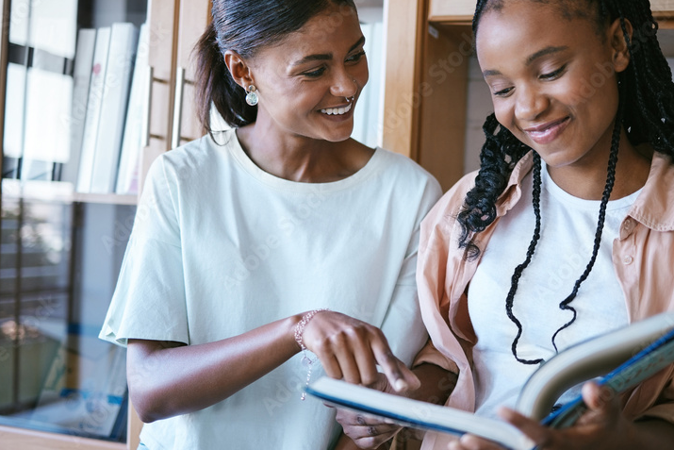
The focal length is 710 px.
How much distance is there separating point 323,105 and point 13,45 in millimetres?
893

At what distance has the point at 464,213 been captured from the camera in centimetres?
96

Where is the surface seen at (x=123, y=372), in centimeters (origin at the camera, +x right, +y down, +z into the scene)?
(-48, 33, 161)

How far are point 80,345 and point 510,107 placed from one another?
1214mm

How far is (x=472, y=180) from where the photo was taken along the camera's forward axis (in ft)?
3.34

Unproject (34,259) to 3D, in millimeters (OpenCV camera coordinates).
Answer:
(-688, 80, 1641)

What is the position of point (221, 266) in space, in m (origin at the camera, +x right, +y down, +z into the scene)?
(-0.18, 0.06, 1.10)

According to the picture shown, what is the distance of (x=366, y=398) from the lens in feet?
1.98

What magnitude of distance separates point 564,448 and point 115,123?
1294 millimetres

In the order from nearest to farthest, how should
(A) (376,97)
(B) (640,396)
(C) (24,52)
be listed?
(B) (640,396) < (A) (376,97) < (C) (24,52)

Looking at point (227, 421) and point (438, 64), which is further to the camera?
point (438, 64)

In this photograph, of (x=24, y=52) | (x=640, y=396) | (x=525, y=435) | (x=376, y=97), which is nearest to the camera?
(x=525, y=435)

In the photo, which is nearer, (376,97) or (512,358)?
(512,358)

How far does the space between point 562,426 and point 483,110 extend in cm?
111

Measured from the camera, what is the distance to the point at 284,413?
3.57 feet

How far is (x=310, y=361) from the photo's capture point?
1084mm

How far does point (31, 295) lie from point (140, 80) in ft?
1.82

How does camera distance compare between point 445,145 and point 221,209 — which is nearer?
point 221,209

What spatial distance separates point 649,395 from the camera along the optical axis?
821 millimetres

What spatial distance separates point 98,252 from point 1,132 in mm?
334

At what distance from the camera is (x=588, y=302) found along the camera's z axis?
0.85 m

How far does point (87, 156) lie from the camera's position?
1622mm

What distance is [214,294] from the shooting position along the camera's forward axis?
1.10 metres
